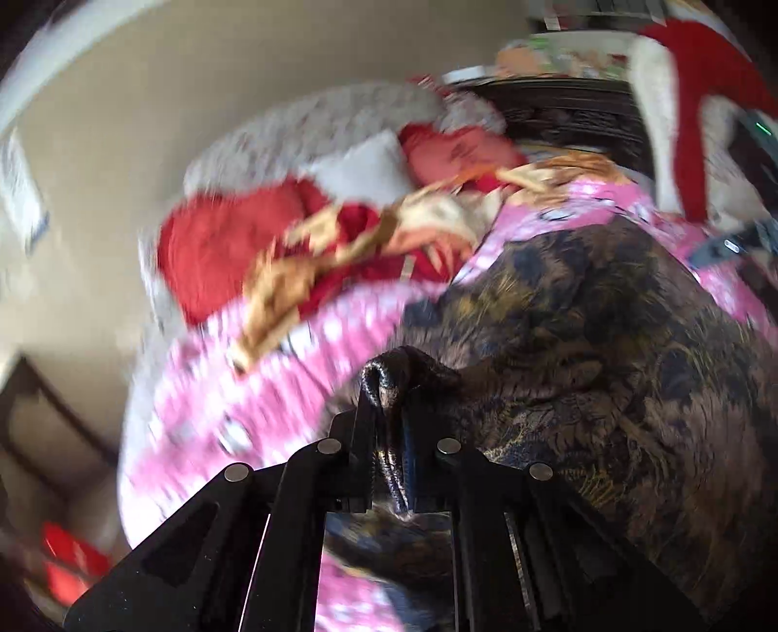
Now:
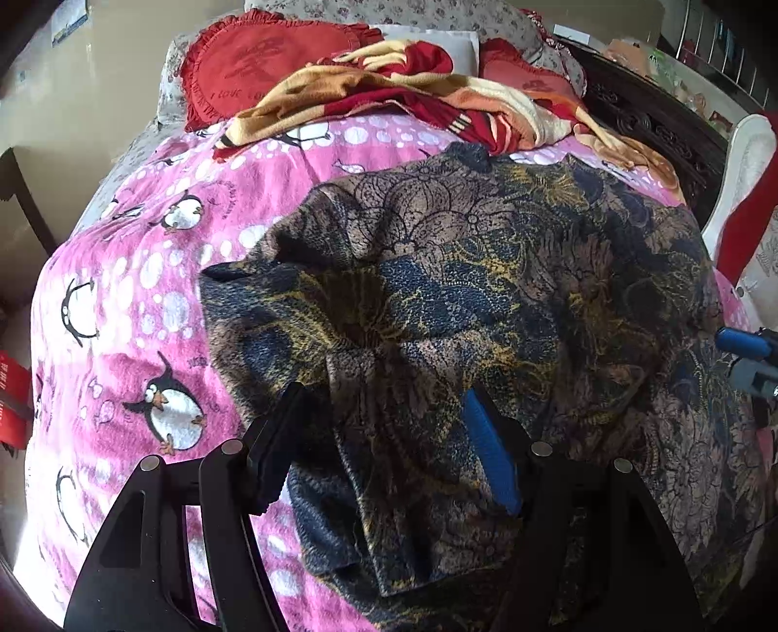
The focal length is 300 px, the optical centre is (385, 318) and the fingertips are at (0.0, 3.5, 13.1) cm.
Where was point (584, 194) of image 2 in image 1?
[527, 283]
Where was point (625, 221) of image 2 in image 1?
[569, 287]
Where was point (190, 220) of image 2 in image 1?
[245, 445]
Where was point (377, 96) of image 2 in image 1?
[333, 280]
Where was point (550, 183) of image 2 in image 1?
[494, 294]
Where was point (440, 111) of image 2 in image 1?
[388, 263]
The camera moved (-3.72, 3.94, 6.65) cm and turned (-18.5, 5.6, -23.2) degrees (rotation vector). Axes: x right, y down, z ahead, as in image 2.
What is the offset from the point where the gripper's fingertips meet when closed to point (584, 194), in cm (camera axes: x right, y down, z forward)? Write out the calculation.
Same point in image 1: (527, 283)
Lens distortion: too large to triangulate
Estimated depth ≈ 19.4 cm
Right of the camera ≈ 16.7 cm
Down from the camera ≈ -10.4 cm
From the fingertips = (right, down, depth) − fingertips = (16.7, -10.4, 19.4) − (0.0, 3.5, 13.1) = (16.7, -13.9, 6.3) cm
Between the fingers? no
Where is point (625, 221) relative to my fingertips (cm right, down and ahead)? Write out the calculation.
Same point in image 1: (569, 287)
Lens distortion: too large to triangulate
Estimated depth ≈ 18.5 cm
Right of the camera ≈ 20.5 cm
Down from the camera ≈ -8.2 cm
From the fingertips = (right, down, depth) − fingertips = (20.5, -8.2, 18.5) − (0.0, 3.5, 13.1) = (20.5, -11.7, 5.4) cm
Between the fingers? no
